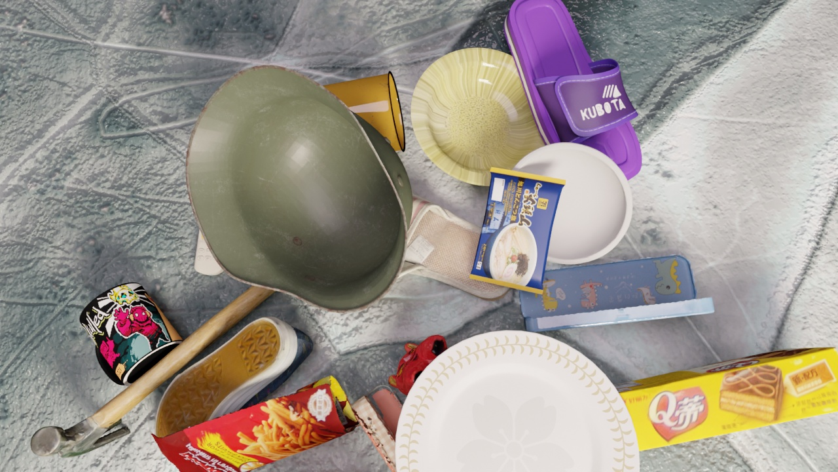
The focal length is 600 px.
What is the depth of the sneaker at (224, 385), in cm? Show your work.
Edges: (155, 439), (302, 331)
True size across the view ~ 22.0 cm
Size in pixels = sqrt((302 - 155)**2 + (439 - 331)**2) = 182 px
Depth = focal length * true size / size in pixels = 600 * 22.0 / 182 = 72.5 cm
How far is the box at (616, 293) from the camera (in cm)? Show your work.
Edges: (524, 316), (711, 298)
True size across the view ~ 21.7 cm
Size in pixels = sqrt((711 - 524)**2 + (316 - 298)**2) = 188 px
Depth = focal length * true size / size in pixels = 600 * 21.7 / 188 = 69.3 cm
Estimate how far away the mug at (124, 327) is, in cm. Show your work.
Edges: (98, 295), (152, 367)
True size across the view ~ 11.2 cm
Size in pixels = sqrt((152 - 98)**2 + (367 - 295)**2) = 90 px
Depth = focal length * true size / size in pixels = 600 * 11.2 / 90 = 74.7 cm
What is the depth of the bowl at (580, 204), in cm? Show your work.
Edges: (558, 142), (601, 257)
True size across the view ~ 14.7 cm
Size in pixels = sqrt((601 - 558)**2 + (257 - 142)**2) = 123 px
Depth = focal length * true size / size in pixels = 600 * 14.7 / 123 = 71.7 cm
